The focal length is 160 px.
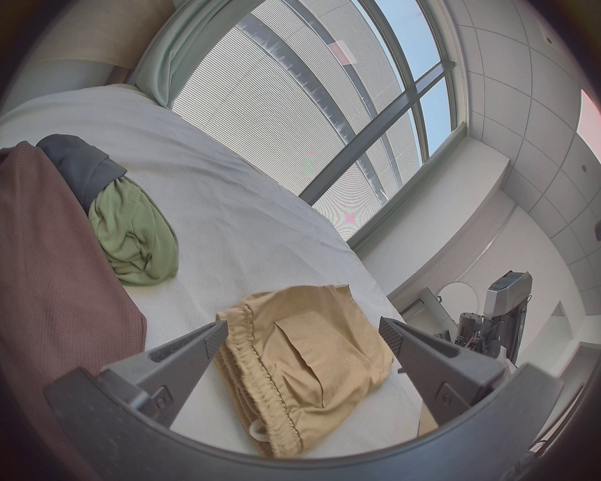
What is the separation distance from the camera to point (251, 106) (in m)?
0.83

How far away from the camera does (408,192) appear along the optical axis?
5.814 ft

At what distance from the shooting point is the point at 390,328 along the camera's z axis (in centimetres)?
7.7

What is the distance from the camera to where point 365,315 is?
0.49 meters

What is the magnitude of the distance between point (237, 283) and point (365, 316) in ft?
1.42

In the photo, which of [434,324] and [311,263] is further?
[434,324]

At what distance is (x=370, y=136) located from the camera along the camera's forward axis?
1.22 metres

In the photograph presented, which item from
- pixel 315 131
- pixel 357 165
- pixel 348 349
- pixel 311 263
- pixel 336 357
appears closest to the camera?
pixel 336 357

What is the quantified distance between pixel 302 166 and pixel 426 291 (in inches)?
89.03

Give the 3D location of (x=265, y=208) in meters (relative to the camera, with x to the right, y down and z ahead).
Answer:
(-0.120, -0.114, 0.550)

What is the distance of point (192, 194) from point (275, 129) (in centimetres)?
100.1

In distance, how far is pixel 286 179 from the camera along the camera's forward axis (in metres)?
1.35

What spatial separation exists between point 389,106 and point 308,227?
4.905ft

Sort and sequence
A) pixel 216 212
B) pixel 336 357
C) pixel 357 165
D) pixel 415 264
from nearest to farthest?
1. pixel 336 357
2. pixel 216 212
3. pixel 357 165
4. pixel 415 264

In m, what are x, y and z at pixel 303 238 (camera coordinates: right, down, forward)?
(0.011, -0.009, 0.614)

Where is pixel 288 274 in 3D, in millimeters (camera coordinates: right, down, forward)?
(-26, 74, 355)

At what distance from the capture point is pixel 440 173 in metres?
1.62

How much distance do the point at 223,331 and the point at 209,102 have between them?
46.45 inches

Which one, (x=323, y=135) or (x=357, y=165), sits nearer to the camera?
(x=323, y=135)

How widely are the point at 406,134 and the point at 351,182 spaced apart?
0.90 m

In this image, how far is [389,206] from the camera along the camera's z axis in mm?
1880

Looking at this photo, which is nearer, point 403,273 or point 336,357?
point 336,357

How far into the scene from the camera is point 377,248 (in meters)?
1.99
